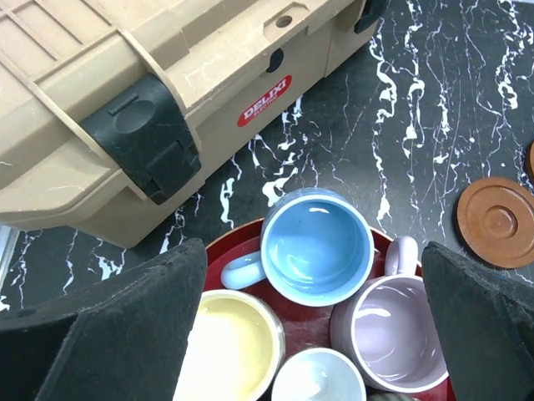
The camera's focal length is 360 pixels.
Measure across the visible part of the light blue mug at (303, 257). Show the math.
True size ≈ 9.0 cm
Opposite edges: (262, 225), (350, 294)
Size in the image = √((350 − 262)² + (294 − 225)²) = 112 px
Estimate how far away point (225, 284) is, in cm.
29.8
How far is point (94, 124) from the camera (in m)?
0.194
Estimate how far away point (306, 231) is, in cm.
35.8
